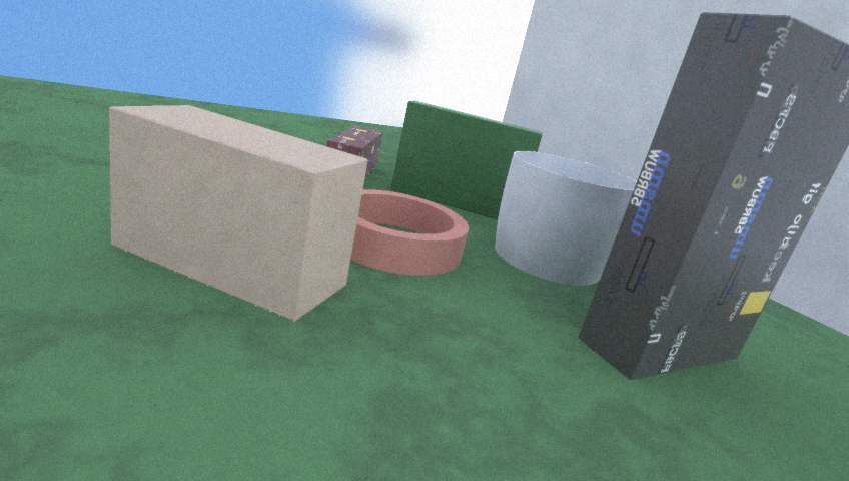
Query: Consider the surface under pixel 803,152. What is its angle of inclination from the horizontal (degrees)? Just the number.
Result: 90
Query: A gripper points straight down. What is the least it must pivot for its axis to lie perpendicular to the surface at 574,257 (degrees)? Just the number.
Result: 84
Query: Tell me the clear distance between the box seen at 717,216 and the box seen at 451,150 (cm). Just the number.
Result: 17.3
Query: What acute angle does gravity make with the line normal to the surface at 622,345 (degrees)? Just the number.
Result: 90
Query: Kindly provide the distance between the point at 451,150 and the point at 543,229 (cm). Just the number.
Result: 15.1
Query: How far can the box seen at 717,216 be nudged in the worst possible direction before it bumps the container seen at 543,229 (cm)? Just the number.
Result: 5.2
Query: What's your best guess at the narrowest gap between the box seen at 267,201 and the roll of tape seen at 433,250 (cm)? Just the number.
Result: 3.3
